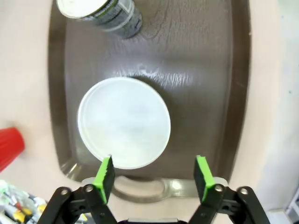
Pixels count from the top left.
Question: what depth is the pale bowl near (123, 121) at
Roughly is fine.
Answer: 9 in

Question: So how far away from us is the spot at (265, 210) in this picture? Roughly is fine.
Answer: 51 in

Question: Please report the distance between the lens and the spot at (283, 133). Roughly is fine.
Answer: 42 in

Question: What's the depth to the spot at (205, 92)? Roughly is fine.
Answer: 9 in

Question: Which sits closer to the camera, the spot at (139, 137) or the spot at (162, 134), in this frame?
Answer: The spot at (162, 134)

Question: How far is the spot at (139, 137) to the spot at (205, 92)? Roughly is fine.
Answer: 4 in

